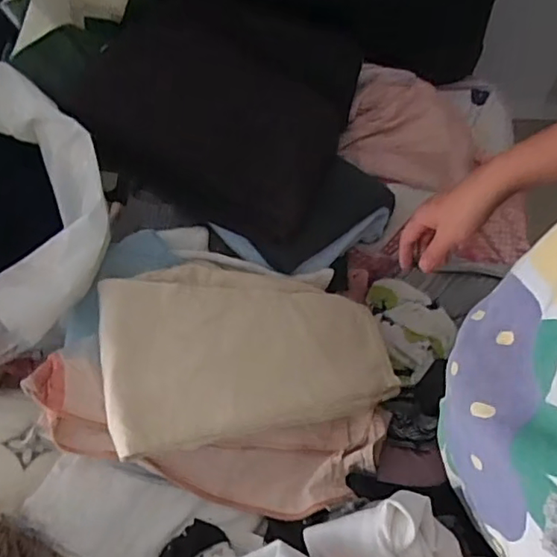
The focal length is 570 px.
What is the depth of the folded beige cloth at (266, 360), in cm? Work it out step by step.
Opposite edges: (101, 375), (378, 326)
Physical span ≈ 32.6 cm
Span in the image = sqrt((378 - 101)^2 + (375 - 326)^2) = 281 px
Distance = focal length * physical span / span in the image = 570 * 32.6 / 281 = 66.1 cm
